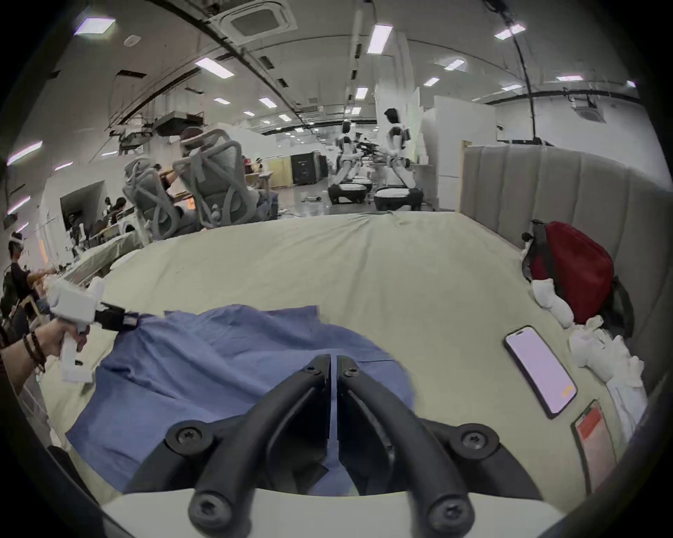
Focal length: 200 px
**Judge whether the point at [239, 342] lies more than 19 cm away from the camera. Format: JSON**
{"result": true}

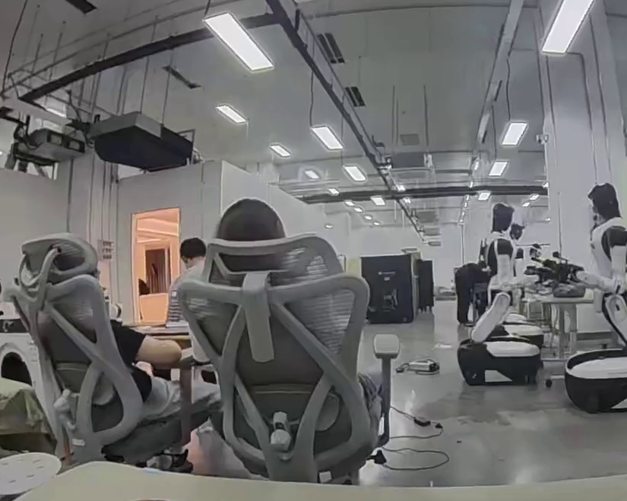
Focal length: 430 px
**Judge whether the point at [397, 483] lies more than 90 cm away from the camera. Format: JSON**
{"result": true}

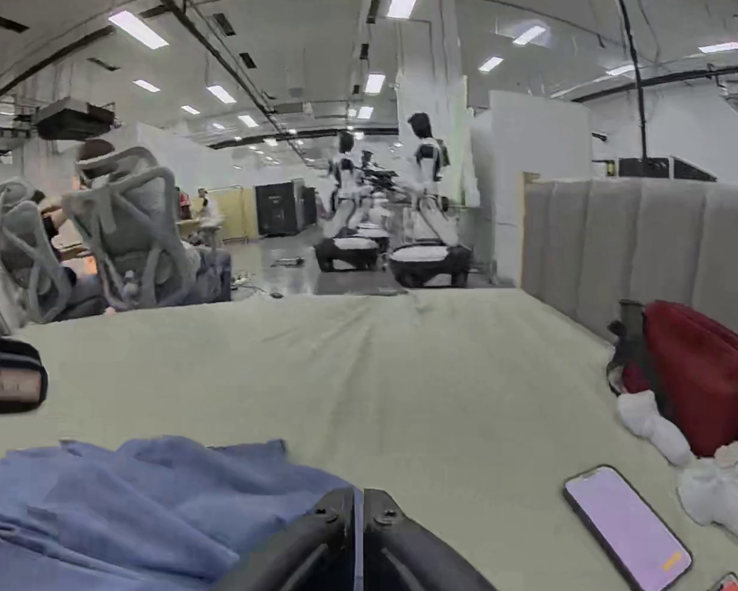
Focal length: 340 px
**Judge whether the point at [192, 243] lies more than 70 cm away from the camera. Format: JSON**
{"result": true}

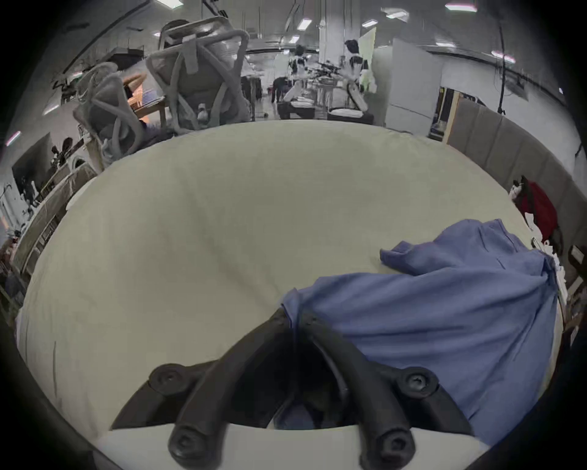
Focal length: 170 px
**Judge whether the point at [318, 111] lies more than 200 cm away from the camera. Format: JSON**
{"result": true}

